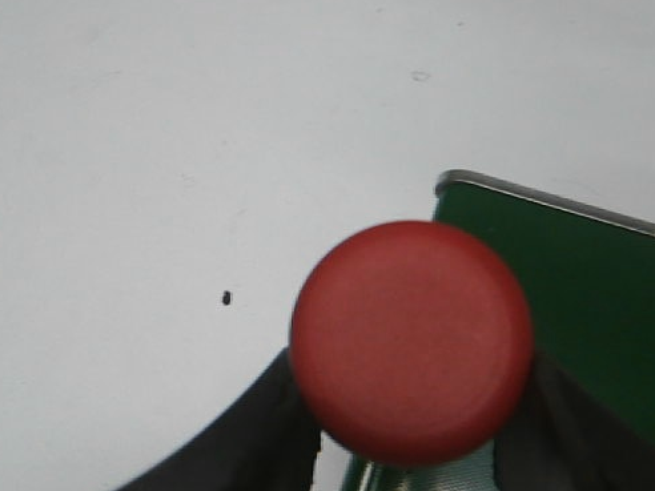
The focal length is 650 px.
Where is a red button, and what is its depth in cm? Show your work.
Location: (412, 345)
Opposite edges: (412, 222), (412, 466)
Span in pixels = 466 − 222 = 244 px
Physical span ≈ 4.0 cm
Depth = focal length × physical span ÷ span in pixels = 650 × 4.0 ÷ 244 = 10.7 cm
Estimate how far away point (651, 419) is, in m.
0.21
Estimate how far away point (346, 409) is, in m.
0.10
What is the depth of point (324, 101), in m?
0.33
